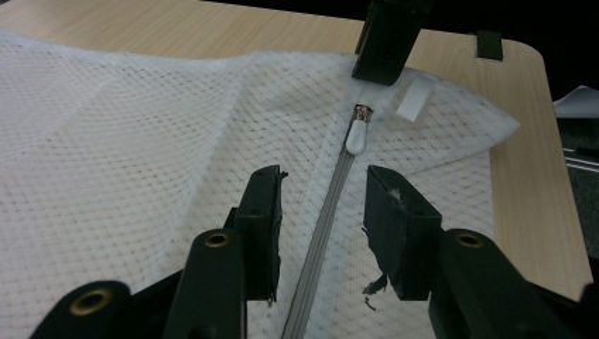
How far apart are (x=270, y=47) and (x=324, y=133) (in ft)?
0.45

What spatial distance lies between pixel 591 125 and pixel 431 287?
1534 mm

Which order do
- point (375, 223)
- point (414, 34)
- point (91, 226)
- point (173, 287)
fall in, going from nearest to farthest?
1. point (173, 287)
2. point (375, 223)
3. point (414, 34)
4. point (91, 226)

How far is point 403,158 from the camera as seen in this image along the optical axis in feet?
0.63

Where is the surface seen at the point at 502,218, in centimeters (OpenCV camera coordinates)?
(11.6, 2.8, 17.2)

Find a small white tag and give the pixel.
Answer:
(413, 99)

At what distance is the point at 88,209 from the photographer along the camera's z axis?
7.08 inches

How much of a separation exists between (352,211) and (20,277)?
6.93 inches

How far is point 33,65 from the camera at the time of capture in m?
0.28

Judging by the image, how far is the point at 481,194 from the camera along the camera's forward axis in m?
0.18

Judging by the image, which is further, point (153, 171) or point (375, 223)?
point (153, 171)

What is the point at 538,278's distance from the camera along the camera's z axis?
0.15 meters

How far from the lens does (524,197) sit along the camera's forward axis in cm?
18.1

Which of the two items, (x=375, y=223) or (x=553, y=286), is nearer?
(x=375, y=223)

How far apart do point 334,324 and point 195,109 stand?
17.8 centimetres

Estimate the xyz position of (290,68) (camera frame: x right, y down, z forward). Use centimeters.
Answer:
(-0.5, -6.6, 20.0)

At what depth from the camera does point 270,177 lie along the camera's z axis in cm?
9.5

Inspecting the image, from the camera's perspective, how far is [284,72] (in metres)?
0.20
